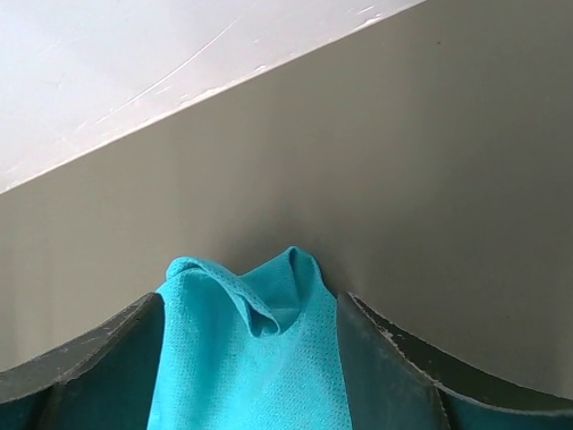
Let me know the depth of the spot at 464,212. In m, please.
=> 0.134 metres
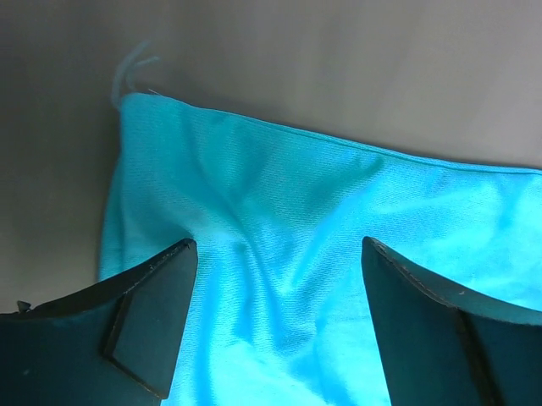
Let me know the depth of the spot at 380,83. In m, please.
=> 0.152 metres
